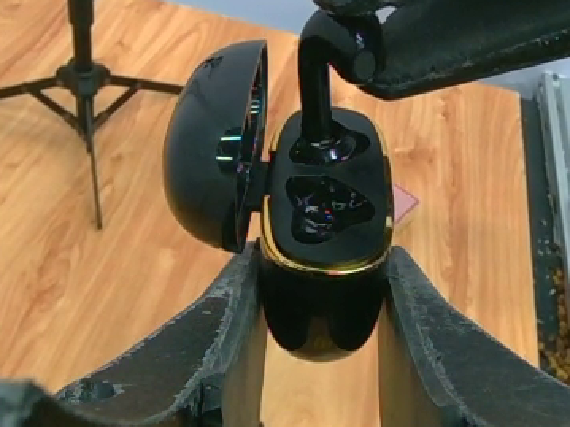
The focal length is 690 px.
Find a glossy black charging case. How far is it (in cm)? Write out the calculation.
Location: (326, 205)
Edges: (193, 72), (381, 302)
Size in pixels = √((381 − 193)² + (302 − 72)²) = 297 px
Real size ≈ 5.2 cm
Distance from the camera = focal length × real size ÷ size in pixels = 690 × 5.2 ÷ 297 = 12.1 cm
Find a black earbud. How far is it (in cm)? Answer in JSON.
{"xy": [319, 84], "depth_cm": 12.8}
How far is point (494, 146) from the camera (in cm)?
70.8
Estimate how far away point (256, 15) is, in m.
0.834
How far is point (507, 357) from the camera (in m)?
0.091
